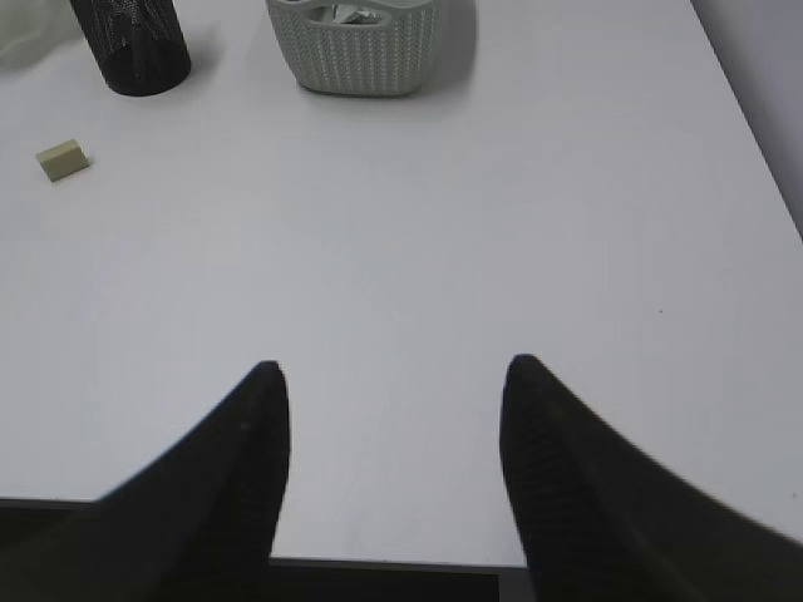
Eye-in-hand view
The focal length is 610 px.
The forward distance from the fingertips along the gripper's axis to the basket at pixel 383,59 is 42.3 cm.
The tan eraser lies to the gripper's left.
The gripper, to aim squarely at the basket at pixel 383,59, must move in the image up.
